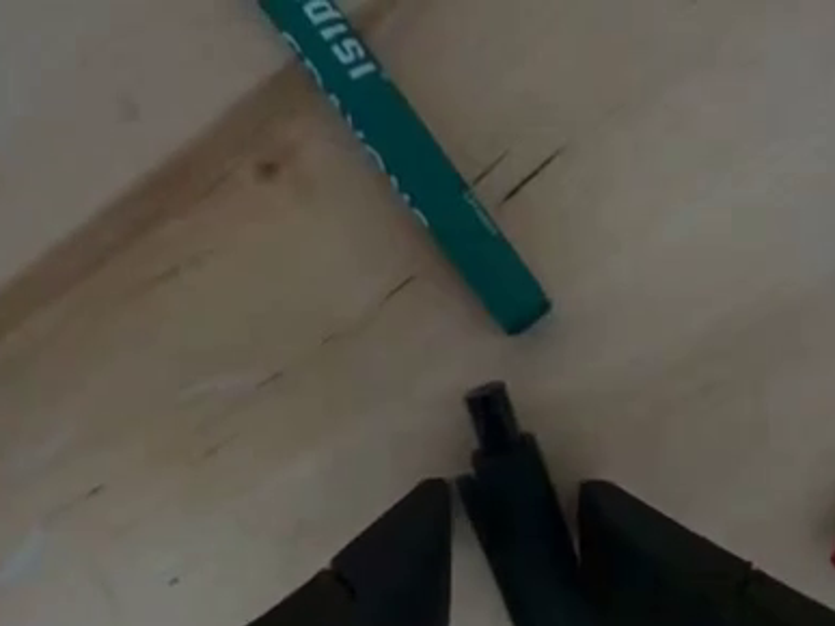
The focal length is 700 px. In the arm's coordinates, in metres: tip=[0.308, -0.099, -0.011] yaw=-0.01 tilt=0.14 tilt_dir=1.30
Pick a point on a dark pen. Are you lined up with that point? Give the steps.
Dark pen: pixel (508, 549)
Spot straight below the gripper: (524, 516)
Offset right in the image ≈ -0.003 m
Offset up in the image ≈ -0.005 m
Image right, in the arm's axes = (cos(yaw), sin(yaw)) = (cos(-0.01), sin(-0.01)) = (1.000, -0.010)
Image up, in the arm's axes = (-sin(yaw), cos(yaw)) = (0.010, 1.000)
Move = offset right * image right + offset up * image up = -0.003 * (1.000, -0.010) + (-0.005) * (0.010, 1.000) = (-0.003, -0.005) m
Goal = tip + move = (0.308, -0.099) + (-0.003, -0.005) = (0.305, -0.104) m
Distance to move = sqrt((-0.003)^2 + (-0.005)^2) = 0.006 m
Lined up (within 0.02 m)? 0.006 < 0.02, so yes
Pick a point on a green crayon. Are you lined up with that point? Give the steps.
Green crayon: pixel (411, 160)
Spot straight below the gripper: (524, 516)
Offset right in the image ≈ -0.017 m
Offset up in the image ≈ 0.052 m
Image right, in the arm's axes = (cos(yaw), sin(yaw)) = (cos(-0.01), sin(-0.01)) = (1.000, -0.010)
Image up, in the arm's axes = (-sin(yaw), cos(yaw)) = (0.010, 1.000)
Move = offset right * image right + offset up * image up = -0.017 * (1.000, -0.010) + 0.052 * (0.010, 1.000) = (-0.016, 0.052) m
Goal = tip + move = (0.308, -0.099) + (-0.016, 0.052) = (0.292, -0.047) m
Distance to move = sqrt((-0.016)^2 + 0.052^2) = 0.054 m
Lined up (within 0.02 m)? 0.054 >= 0.02, so no
